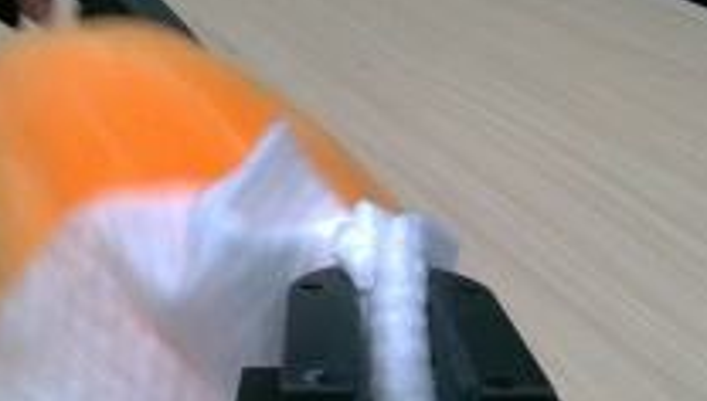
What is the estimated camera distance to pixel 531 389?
73mm

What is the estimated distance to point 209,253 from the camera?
10.0cm

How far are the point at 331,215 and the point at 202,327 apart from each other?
32 mm

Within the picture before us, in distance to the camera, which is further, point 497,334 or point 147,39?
point 147,39

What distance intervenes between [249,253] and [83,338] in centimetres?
2.7

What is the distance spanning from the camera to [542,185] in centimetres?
35.4

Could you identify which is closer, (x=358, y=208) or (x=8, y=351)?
(x=8, y=351)

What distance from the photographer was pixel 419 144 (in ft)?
1.244

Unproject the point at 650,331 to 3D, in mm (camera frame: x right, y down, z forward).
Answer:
(110, 49, 277)

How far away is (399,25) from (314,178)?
395mm

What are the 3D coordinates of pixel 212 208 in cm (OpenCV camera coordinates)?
(-2.0, 0.1, 10.5)

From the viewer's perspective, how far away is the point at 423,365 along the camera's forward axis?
0.091 meters

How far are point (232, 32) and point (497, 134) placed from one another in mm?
189

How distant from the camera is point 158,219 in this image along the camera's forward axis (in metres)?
0.108

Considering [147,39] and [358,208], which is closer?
[358,208]

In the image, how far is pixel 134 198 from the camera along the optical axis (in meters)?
0.113

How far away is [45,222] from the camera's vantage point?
0.131 meters

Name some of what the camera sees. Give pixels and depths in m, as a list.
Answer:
- white wipe (147, 324): 0.101 m
